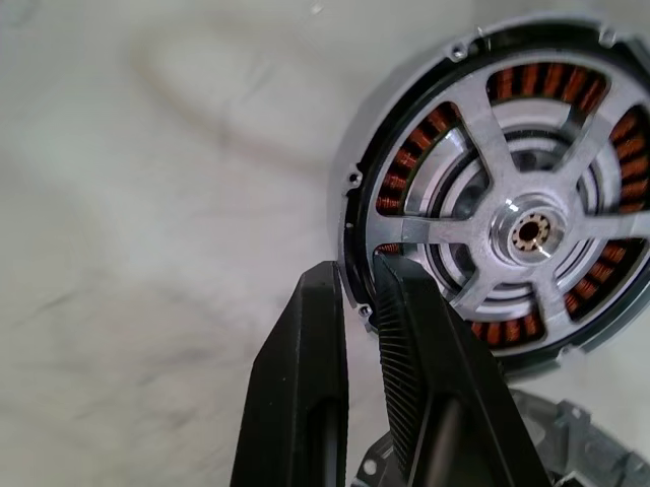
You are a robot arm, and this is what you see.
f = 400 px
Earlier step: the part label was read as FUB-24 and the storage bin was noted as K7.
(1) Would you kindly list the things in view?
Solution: A round spoked motor part with copper windings, two black gripper jaws, and a grey piece with holes on a pale surface.
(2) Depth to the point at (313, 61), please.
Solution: 115 millimeters.
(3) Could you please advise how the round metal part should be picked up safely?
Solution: By its outer rim, avoiding the copper windings
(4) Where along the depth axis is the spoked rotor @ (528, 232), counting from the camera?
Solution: 115 millimeters.
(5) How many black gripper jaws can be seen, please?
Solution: Two
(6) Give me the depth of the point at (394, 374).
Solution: 70 millimeters.
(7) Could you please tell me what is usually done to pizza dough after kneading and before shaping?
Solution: It is left to rise
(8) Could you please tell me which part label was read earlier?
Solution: FUB-24
